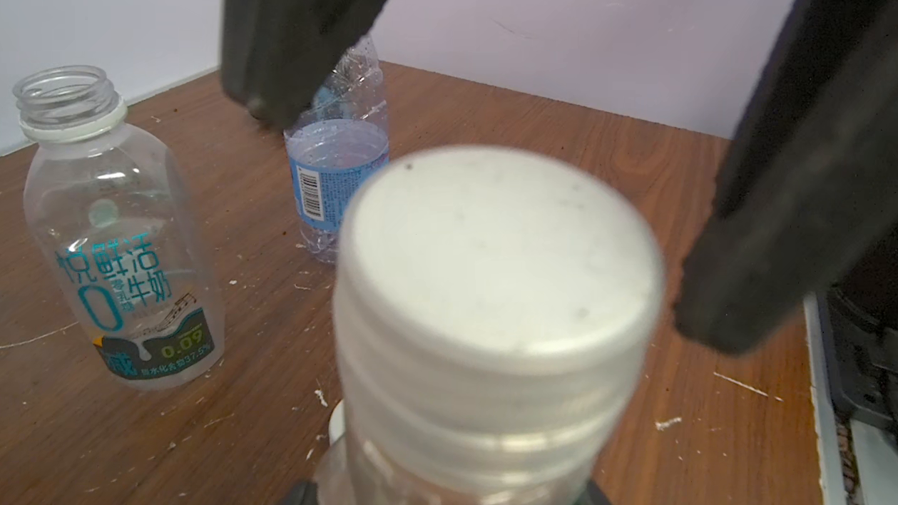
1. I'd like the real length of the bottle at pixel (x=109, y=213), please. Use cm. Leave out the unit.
16.3
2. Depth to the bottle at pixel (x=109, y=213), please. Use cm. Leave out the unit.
21.8
